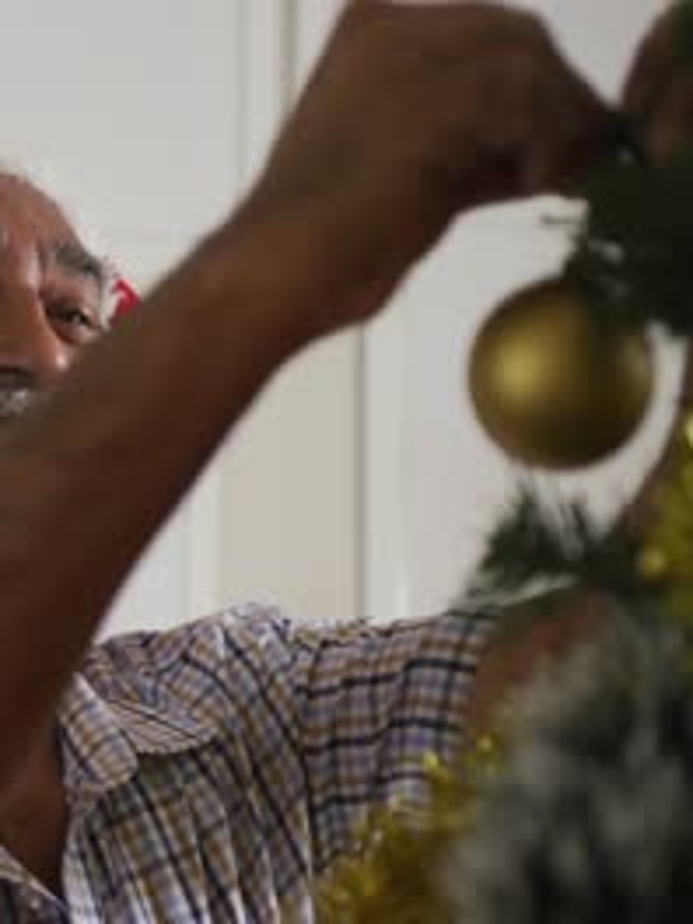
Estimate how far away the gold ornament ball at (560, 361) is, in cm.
188.9
